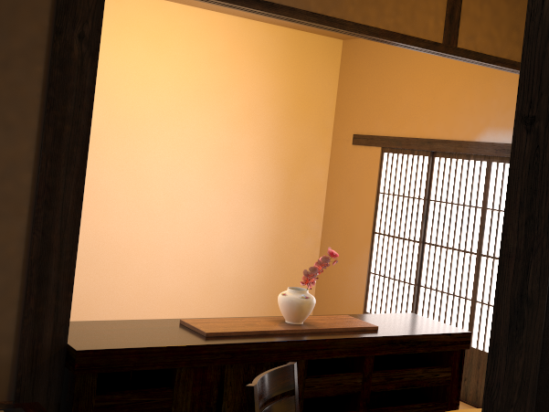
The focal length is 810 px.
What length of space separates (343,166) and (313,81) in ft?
2.95

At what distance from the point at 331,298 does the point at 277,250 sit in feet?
2.37

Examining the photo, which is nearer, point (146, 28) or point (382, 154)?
point (146, 28)

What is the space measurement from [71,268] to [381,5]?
1.94 meters

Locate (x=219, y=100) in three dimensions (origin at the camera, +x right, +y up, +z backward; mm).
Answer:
(-507, 976, -7514)

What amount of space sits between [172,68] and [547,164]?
20.5 feet

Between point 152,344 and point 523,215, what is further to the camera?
point 152,344

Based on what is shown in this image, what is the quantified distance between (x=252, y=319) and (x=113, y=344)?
88 cm

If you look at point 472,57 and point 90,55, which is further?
point 472,57

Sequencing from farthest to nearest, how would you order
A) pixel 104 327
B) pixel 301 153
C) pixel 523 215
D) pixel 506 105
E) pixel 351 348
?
pixel 301 153 → pixel 506 105 → pixel 351 348 → pixel 104 327 → pixel 523 215

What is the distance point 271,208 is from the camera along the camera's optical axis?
7949 mm

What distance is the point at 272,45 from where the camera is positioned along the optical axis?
775 cm

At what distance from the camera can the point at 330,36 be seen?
8084 millimetres

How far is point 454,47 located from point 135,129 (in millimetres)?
3603

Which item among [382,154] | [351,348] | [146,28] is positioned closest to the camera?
[351,348]

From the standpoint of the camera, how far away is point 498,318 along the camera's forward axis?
1295mm

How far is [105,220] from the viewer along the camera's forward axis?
7.06m

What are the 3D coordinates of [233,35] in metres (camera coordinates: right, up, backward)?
(-0.38, 1.59, -7.51)

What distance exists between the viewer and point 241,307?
7.89 meters

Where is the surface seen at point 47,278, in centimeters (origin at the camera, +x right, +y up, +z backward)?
(-88, -28, -322)

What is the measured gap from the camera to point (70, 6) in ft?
10.3

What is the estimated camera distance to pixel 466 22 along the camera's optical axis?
4271 mm

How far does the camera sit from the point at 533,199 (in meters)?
1.25
